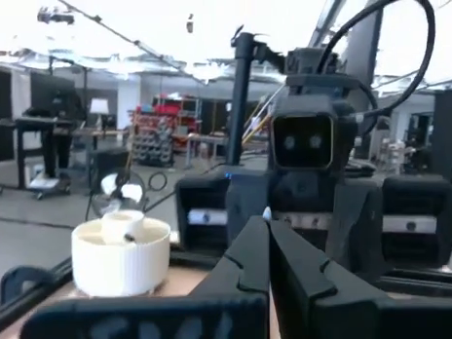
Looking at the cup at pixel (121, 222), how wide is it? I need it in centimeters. 6.0 centimeters
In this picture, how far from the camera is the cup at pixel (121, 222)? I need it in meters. 0.471 meters
